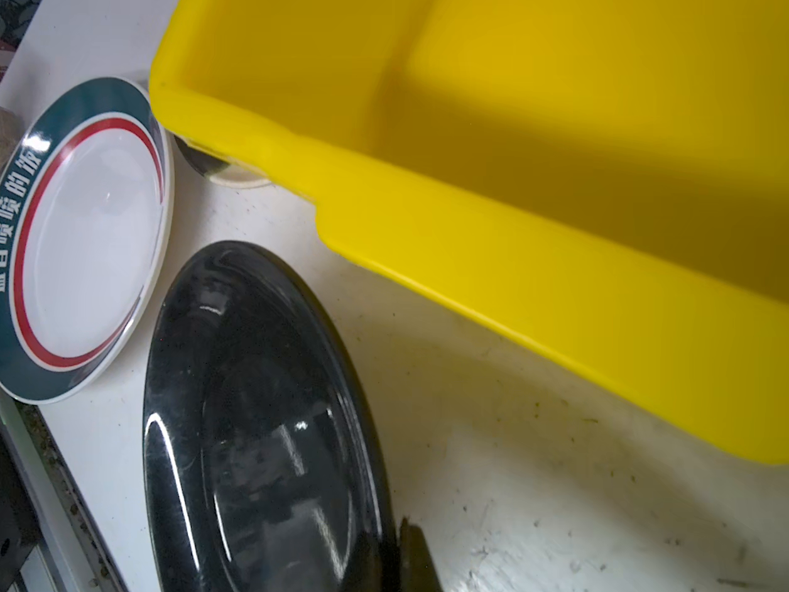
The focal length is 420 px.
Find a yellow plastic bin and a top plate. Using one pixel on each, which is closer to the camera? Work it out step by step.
Yellow plastic bin: pixel (658, 148), depth ≈ 14.7 cm
Top plate: pixel (75, 237), depth ≈ 29.6 cm
Compare the depths: 14.7 < 29.6
Closer: yellow plastic bin
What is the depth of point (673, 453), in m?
0.137
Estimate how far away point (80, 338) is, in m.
0.274
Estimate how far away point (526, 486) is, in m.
0.154
